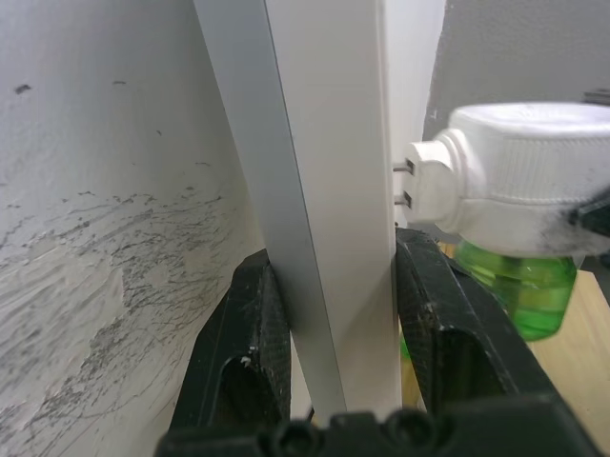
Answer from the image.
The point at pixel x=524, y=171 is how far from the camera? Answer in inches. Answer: The camera is 3.7 in from the point at pixel x=524, y=171.
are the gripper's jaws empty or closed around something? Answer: they look closed around a tall pale panel or post.
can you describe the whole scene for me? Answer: a black two-fingered gripper is at the bottom, with a tall, smooth pale object running up between its fingers. on the left is a scuffed, whitish surface with lots of dark scratches. on the right there's a white rounded object with two metal prongs, with something translucent green and a light wood-coloured surface below it.
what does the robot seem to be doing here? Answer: it seems to be gripping or handling a long, flat-sided pale object, though the end goal isn't clear.
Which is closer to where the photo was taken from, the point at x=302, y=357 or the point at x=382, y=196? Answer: That would be the point at x=382, y=196.
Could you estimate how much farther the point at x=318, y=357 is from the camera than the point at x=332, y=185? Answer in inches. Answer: The point at x=318, y=357 is 0.9 in farther back.
